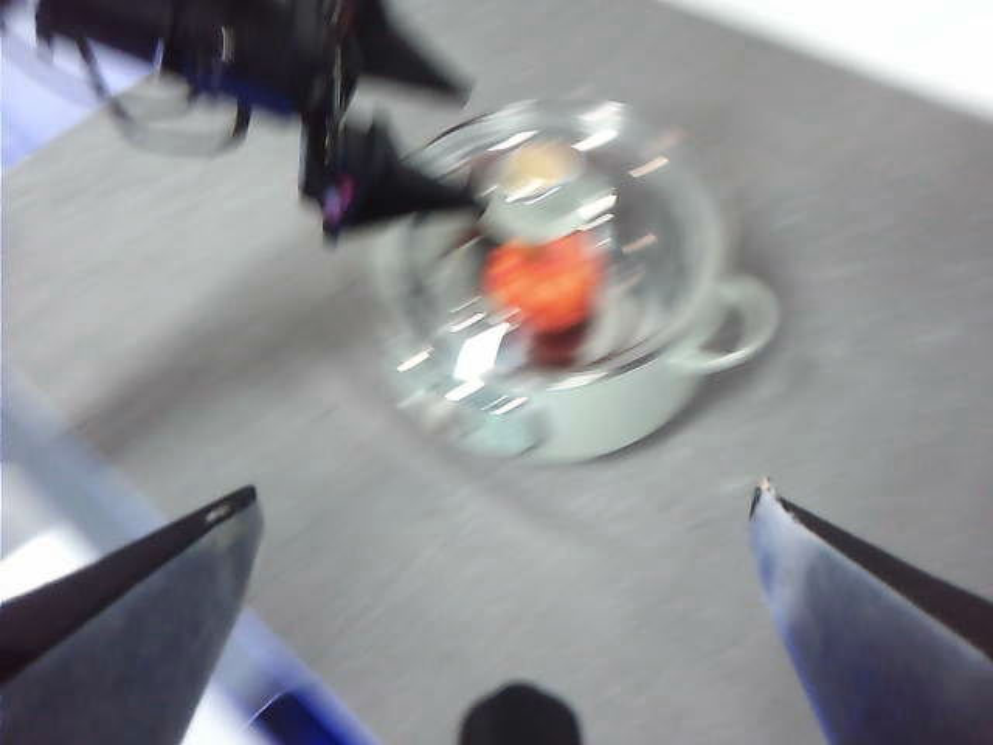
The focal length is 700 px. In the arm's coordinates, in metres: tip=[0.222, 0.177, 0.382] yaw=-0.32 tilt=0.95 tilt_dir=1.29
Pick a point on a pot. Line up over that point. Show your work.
Pot: at (621, 410)
Going straight down, the gripper lands at: (526, 729)
Gap right in the picture ≈ 0.063 m
Gap up in the picture ≈ 0.173 m
Picture right, in the arm's axes = (cos(yaw), sin(yaw)) = (cos(-0.32), sin(-0.32)) = (0.949, -0.315)
Picture up, in the arm's axes = (-sin(yaw), cos(yaw)) = (0.315, 0.949)
Move = gap right · picture right + gap up · picture up = 0.063 · (0.949, -0.315) + 0.173 · (0.315, 0.949) = (0.114, 0.144) m
Goal = tip + move = (0.222, 0.177) + (0.114, 0.144) = (0.336, 0.321) m
Length of the move = √(0.114² + 0.144²) = 0.184 m
Lined up already (within 0.02 m)? 0.184 ≥ 0.02, so no
